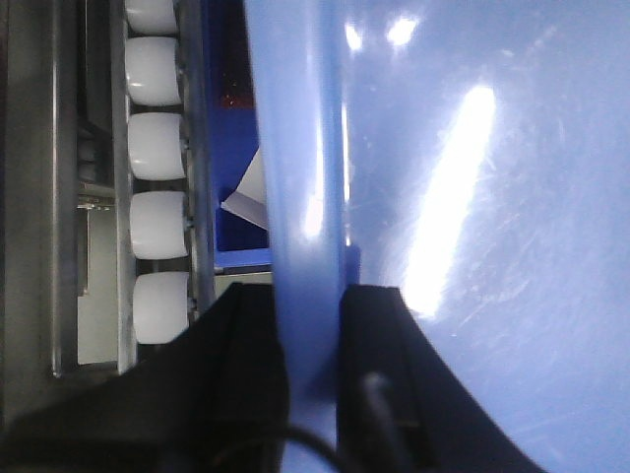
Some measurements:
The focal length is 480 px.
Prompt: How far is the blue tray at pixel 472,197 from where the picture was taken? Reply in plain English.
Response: Seen from the camera, the blue tray at pixel 472,197 lies at a depth of 14.5 centimeters.

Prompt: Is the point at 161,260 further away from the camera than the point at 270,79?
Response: yep

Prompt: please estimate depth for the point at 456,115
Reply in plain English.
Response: From where the picture was taken, the point at 456,115 is about 13.8 centimeters away.

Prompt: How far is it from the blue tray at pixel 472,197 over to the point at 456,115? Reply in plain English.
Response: The real-world distance between the blue tray at pixel 472,197 and the point at 456,115 is approximately 2.5 centimeters.

